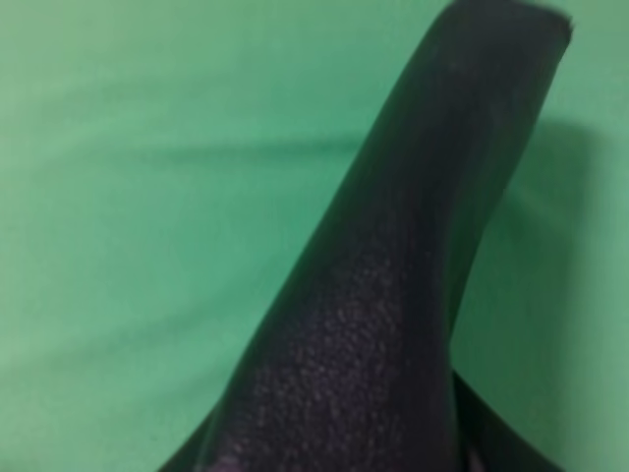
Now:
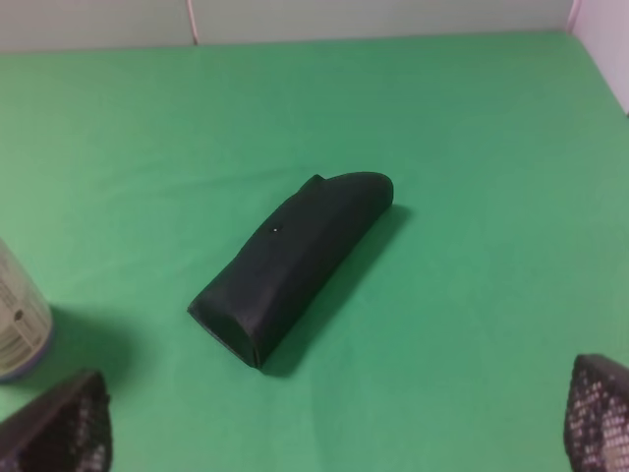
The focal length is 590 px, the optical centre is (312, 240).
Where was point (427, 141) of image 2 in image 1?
out of view
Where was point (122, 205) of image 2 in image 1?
[45, 158]
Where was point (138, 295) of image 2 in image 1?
[50, 441]
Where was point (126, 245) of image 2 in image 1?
[40, 279]
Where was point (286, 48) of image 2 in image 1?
out of view
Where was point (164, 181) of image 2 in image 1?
[148, 106]
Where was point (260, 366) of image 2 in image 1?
out of view
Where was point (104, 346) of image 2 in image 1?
out of view
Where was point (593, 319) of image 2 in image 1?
out of view
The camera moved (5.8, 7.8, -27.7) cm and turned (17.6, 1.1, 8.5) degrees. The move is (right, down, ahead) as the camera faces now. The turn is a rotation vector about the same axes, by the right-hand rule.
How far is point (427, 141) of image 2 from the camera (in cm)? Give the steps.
In image 1: out of view, so can't triangulate
Estimated depth ≈ 53.7 cm
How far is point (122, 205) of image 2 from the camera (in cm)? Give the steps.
In image 1: (45, 158)
Lens distortion: small
Corrected for the turn = (45, 158) rotated by (-17.6, -1.1, -8.5) degrees = (31, 383)
Parallax in y = 383 - 205 = 178 px
Pixels from centre = 383 - 240 = 143 px
Depth = (focal length * move down - pixels from centre * move ahead) / parallax = (590 * 7.8 - 143 * (-27.7)) / 178 = (4602 - (-3961.1)) / 178 = 8563.1 / 178 = 48.1 cm
